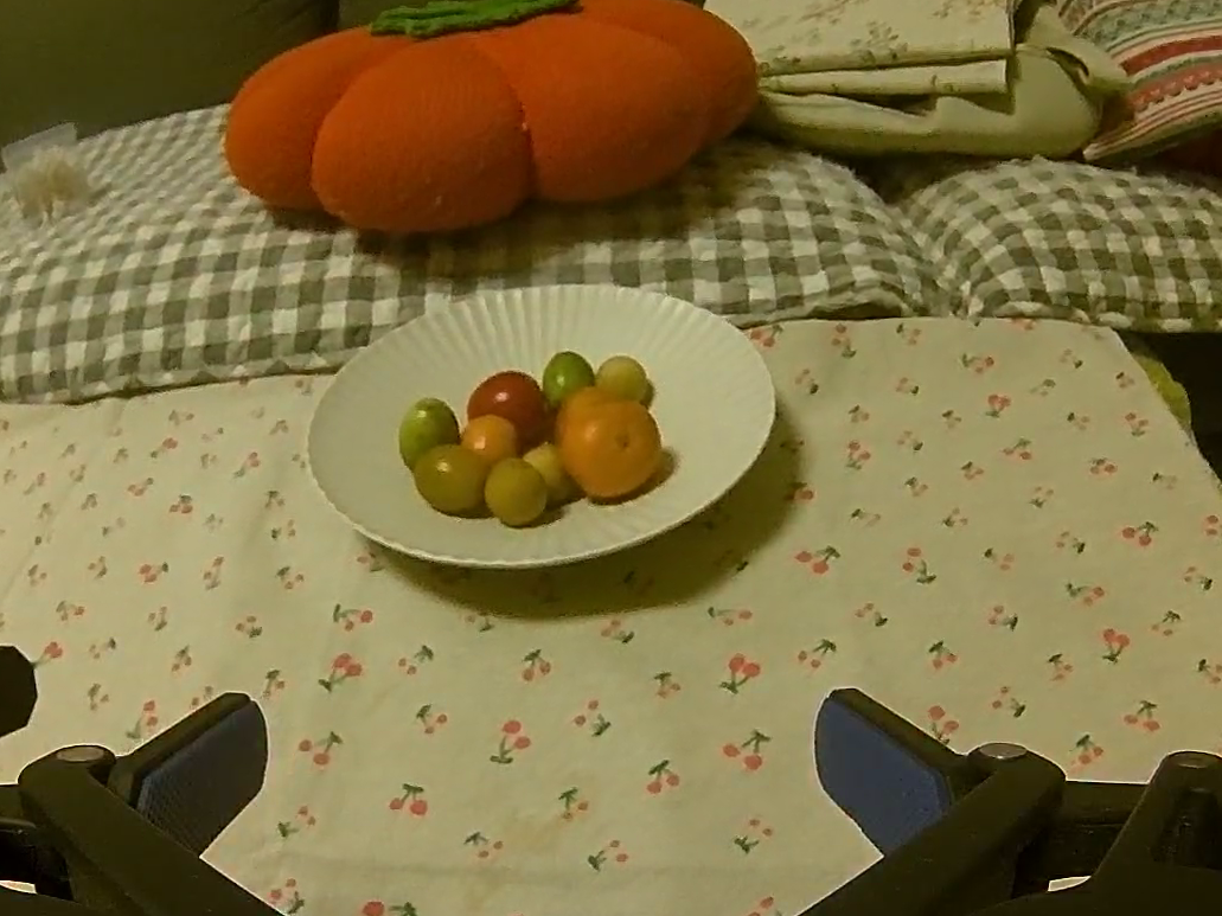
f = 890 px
- in the image, relative to the white plate at pixel <709, 378>, is the cherry-print cloth at pixel <979, 527> left or right?
- Right
- Reply with right or left: which side of the red fruit at pixel <512, 394> is the white plate at pixel <709, 378> on in the image?
- Right
- The orange at pixel <611, 442> wider than 0.02 m?
- Yes
- When the cherry-print cloth at pixel <979, 527> is moved to the orange at pixel <611, 442>, does it go right or left in the photo?
- Left
- in the photo, does the white plate at pixel <709, 378> have to go down or up to get to the cherry-print cloth at pixel <979, 527>?
- Down
